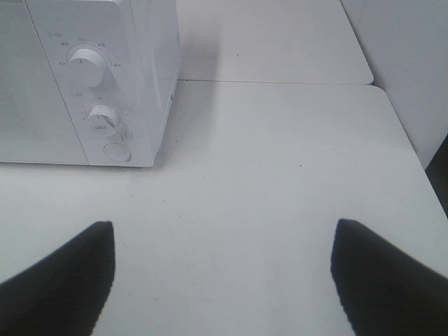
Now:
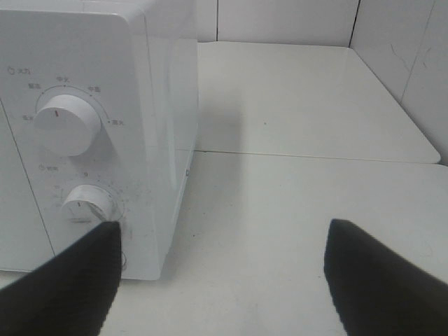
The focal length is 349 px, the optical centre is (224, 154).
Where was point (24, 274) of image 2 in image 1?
[64, 166]
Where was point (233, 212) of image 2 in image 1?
[206, 125]
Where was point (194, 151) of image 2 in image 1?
[178, 80]
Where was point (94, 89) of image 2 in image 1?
[101, 45]
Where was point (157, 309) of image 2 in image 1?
[152, 184]
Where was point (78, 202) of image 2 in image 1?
[97, 115]
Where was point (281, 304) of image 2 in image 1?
[232, 180]
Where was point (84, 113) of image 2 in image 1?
[96, 60]
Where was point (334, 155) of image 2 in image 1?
[289, 80]
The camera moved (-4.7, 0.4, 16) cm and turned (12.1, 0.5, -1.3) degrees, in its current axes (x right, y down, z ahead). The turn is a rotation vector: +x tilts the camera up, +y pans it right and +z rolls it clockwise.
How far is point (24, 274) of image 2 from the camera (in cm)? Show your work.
In image 1: (64, 166)
Lens distortion: small
With the camera's turn undone = (64, 166) rotated by (-12.1, -0.5, 1.3) degrees = (54, 238)
Disparity in y = 238 - 274 = -36 px
Pixels from centre = 238 - 154 = 84 px
Depth = (focal length * move down - pixels from centre * move ahead) / disparity = (349 * 0.4 - 84 * 16) / (-36) = (139.6 - 1344) / (-36) = -1204.4 / (-36) = 33.5 cm
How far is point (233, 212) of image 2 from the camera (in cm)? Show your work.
In image 1: (206, 125)
Lens distortion: small
With the camera's turn undone = (206, 125) rotated by (-12.1, -0.5, 1.3) degrees = (203, 199)
Disparity in x = 203 - 233 = -30 px
Pixels from centre = 203 - 224 = -21 px
Depth = (focal length * move right - pixels from centre * move ahead) / disparity = (349 * (-4.7) - (-21) * 16) / (-30) = (-1640.3 - (-336)) / (-30) = -1304.3 / (-30) = 43.5 cm
